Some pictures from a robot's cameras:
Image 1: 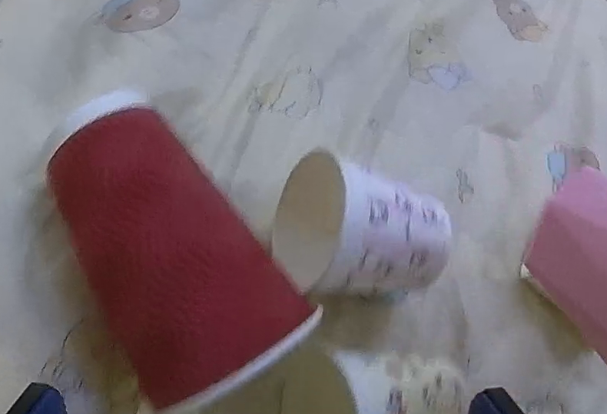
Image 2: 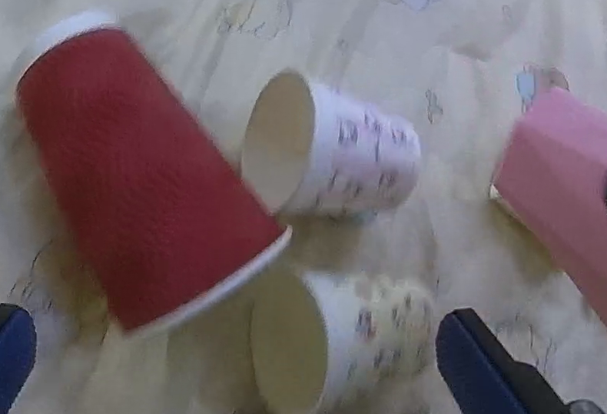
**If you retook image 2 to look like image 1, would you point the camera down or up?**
up

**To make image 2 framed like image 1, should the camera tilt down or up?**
up

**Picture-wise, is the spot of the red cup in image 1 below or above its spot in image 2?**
below

